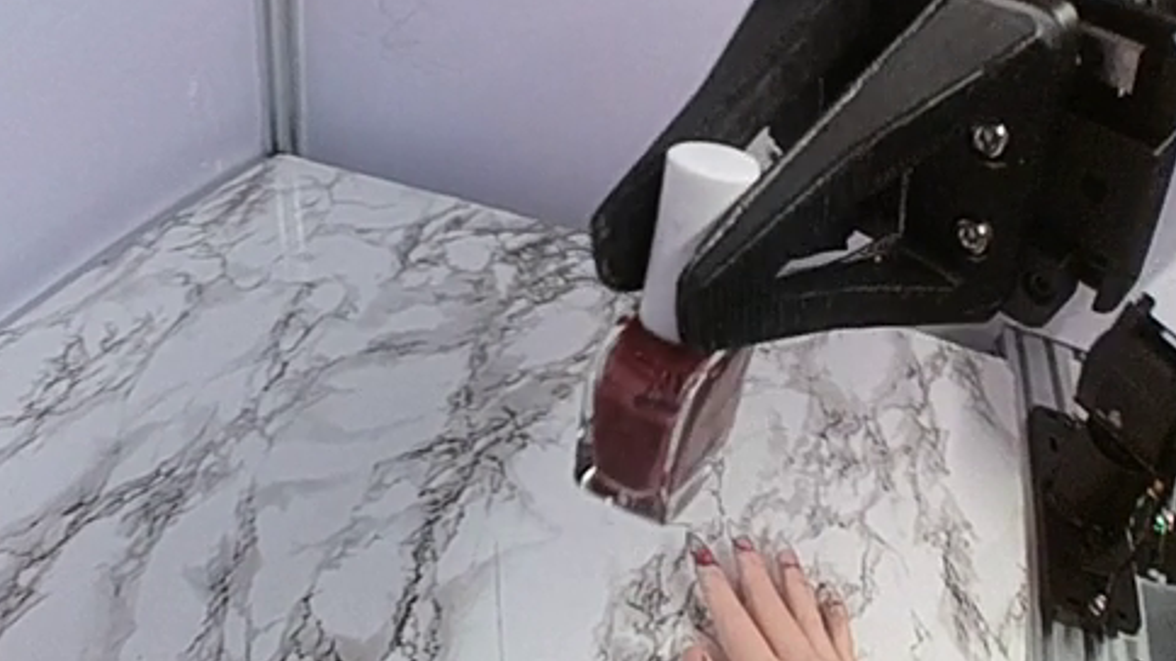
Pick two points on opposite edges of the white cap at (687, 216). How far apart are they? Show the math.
Real size ≈ 3.1 cm
Endpoints: (640, 316), (723, 143)
Size in the image = √((723 - 640)² + (316 - 143)²) = 192 px
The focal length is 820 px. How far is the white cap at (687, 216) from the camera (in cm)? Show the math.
Depth = focal length · real size / size in the image = 820 · 3.1 / 192 = 13.2 cm
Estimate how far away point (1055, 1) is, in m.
0.121
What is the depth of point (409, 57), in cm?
73.2
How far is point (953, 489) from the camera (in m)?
0.470
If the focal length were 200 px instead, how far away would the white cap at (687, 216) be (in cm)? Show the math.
Depth = focal length · real size / size in the image = 200 · 3.1 / 192 = 3.2 cm
